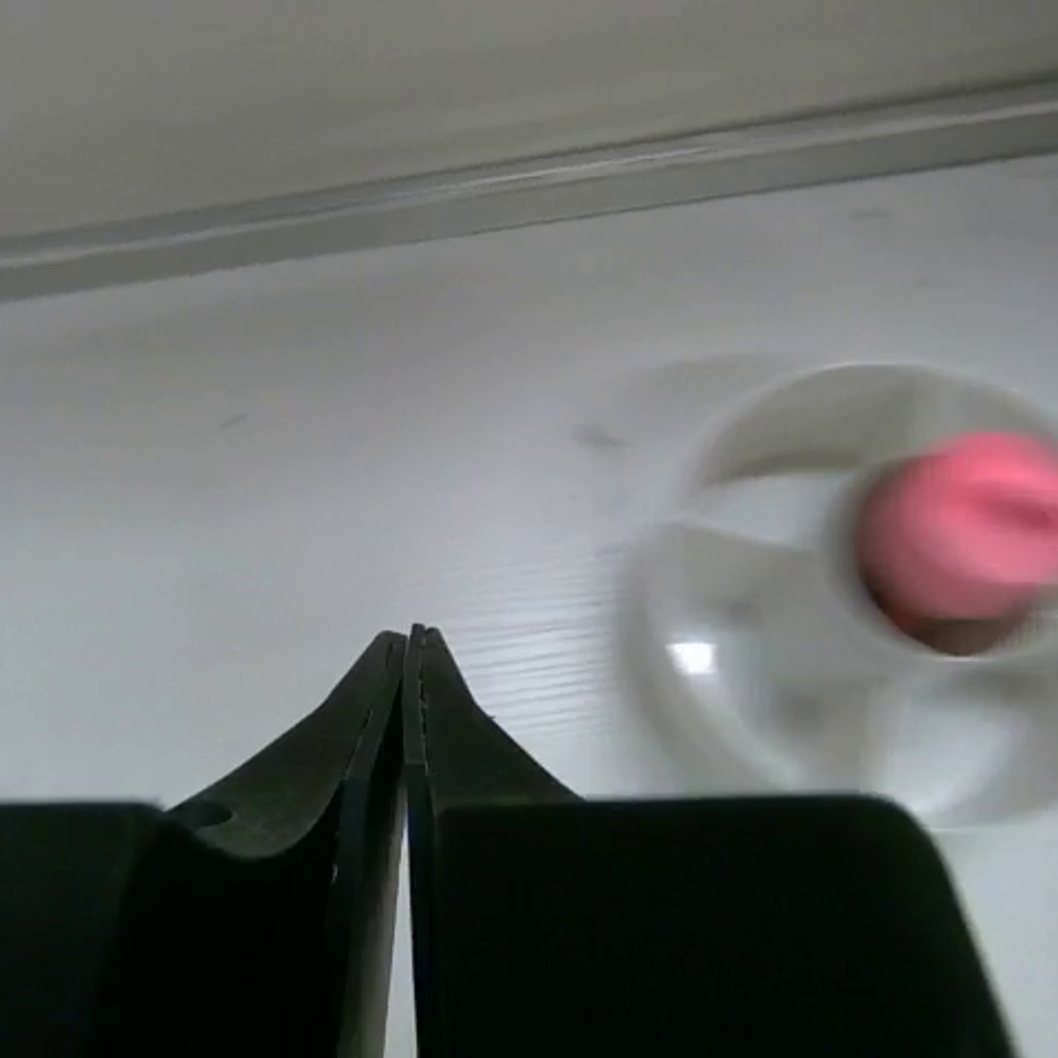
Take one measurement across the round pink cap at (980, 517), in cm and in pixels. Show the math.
Physical span ≈ 4.4 cm
Opposite edges: (945, 446), (1024, 606)
Apparent span = √((1024 − 945)² + (606 − 446)²) = 178 px
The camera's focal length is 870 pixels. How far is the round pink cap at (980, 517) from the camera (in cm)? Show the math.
Distance from the camera = focal length × physical span ÷ apparent span = 870 × 4.4 ÷ 178 = 21.5 cm
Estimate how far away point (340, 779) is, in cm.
8.4
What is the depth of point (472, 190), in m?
0.437
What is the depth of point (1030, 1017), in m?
0.303
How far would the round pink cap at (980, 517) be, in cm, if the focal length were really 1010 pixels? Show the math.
Distance from the camera = focal length × physical span ÷ apparent span = 1010 × 4.4 ÷ 178 = 25.0 cm
